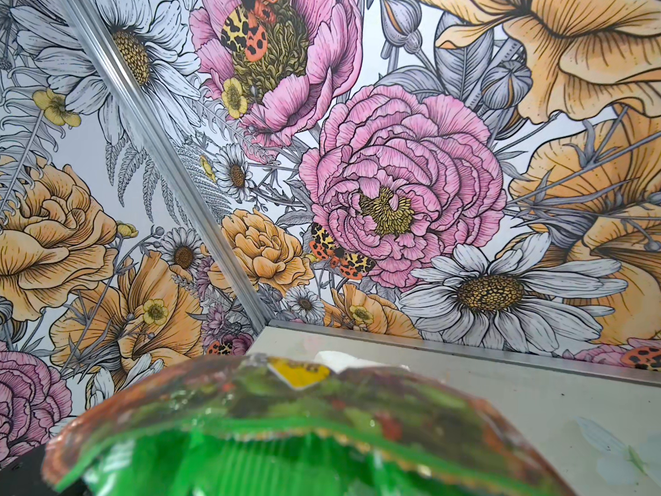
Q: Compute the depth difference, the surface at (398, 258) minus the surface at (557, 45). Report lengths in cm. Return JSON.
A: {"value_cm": 24.0}
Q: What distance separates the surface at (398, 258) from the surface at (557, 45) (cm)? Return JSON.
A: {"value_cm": 34.8}
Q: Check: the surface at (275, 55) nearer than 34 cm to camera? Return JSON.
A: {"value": false}
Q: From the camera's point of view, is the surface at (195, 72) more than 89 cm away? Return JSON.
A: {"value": false}
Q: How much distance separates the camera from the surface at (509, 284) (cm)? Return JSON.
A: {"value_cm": 52.6}
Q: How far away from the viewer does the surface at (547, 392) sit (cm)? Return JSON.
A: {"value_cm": 51.0}
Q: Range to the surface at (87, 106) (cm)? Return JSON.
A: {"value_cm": 58.0}
